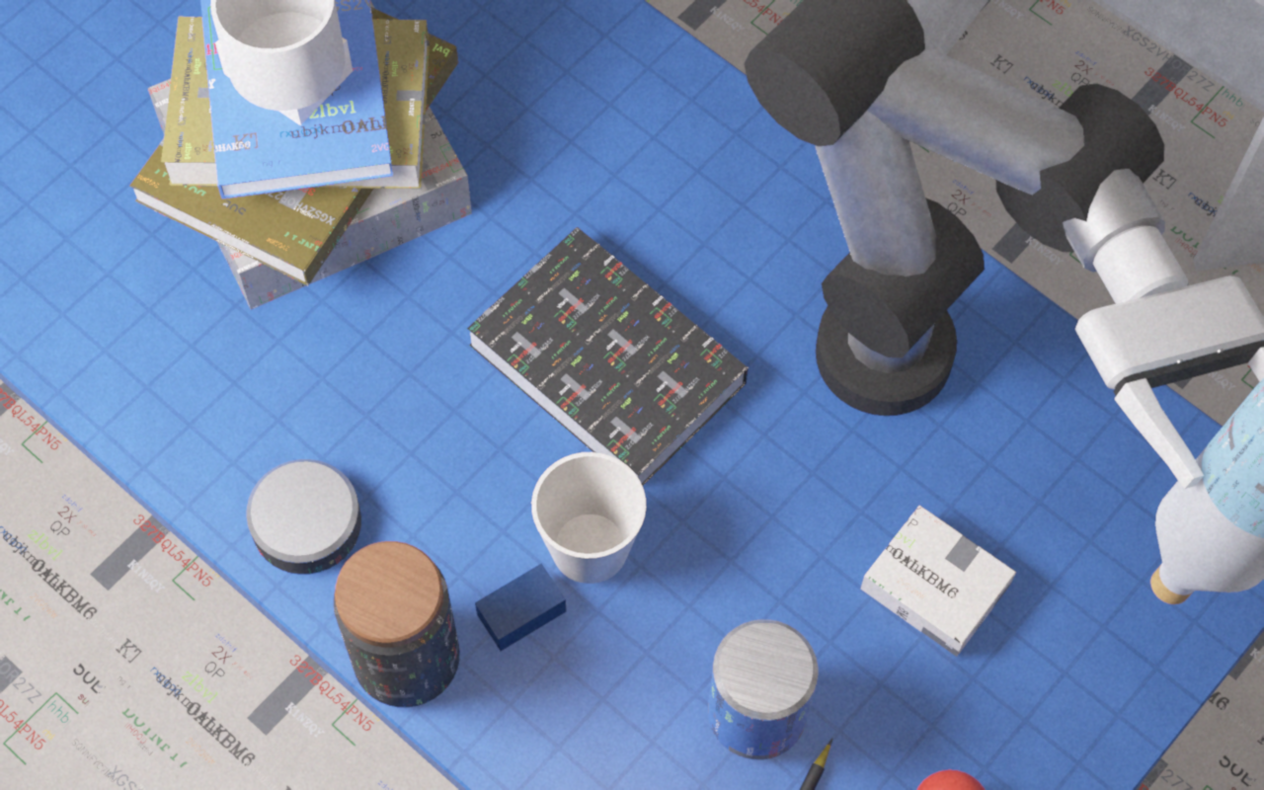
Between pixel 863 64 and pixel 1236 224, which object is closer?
pixel 863 64

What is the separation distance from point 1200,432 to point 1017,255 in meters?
0.834

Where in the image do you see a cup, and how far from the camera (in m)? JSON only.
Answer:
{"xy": [589, 514], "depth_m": 1.726}

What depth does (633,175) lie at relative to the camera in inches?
73.26

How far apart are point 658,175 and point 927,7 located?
0.725 meters

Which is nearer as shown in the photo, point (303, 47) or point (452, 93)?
point (303, 47)

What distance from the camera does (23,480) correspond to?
2448mm

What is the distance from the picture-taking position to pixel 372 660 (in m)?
1.563

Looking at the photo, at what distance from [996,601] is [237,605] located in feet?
3.243

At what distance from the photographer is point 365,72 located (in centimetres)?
173.1

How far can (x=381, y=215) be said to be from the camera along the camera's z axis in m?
1.776

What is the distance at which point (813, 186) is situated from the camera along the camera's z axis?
1.857 m

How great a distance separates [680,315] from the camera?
1771 mm

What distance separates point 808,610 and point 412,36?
1.808 ft

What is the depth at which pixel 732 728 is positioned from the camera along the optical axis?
1.595 metres

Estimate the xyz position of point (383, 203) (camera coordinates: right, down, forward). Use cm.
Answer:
(-19.8, -15.2, 177.4)

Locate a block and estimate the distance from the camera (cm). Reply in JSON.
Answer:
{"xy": [520, 606], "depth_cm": 166.8}

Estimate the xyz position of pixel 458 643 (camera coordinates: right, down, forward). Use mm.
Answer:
(-130, 187, 1673)

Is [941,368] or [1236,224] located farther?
[1236,224]
